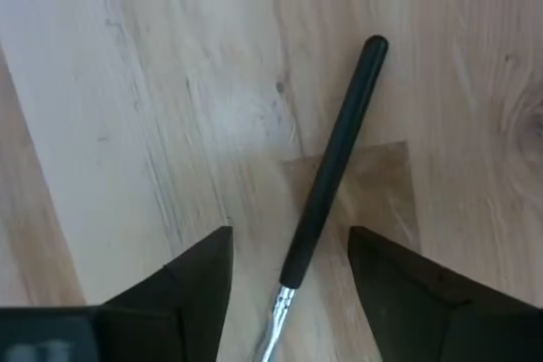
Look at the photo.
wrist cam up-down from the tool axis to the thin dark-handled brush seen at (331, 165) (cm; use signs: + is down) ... -2.7
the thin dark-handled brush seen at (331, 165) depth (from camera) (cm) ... 9.8
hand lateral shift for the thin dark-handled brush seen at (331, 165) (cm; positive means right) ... 0.9
